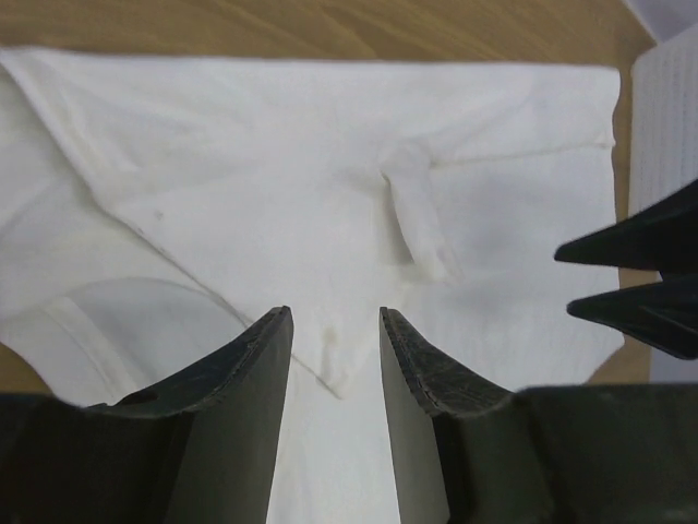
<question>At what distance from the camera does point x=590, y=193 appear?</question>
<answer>About 0.541 m from the camera.</answer>
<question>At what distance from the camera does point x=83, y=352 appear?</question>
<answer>About 0.196 m from the camera.</answer>
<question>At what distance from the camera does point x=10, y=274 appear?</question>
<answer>About 0.178 m from the camera.</answer>
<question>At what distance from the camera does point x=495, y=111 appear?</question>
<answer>About 0.400 m from the camera.</answer>
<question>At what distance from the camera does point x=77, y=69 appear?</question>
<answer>About 0.191 m from the camera.</answer>
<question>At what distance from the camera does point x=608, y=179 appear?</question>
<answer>About 0.576 m from the camera.</answer>
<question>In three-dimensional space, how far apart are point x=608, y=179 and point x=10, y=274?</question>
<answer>roughly 0.645 m</answer>
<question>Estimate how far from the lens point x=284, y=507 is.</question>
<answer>Close to 0.269 m.</answer>
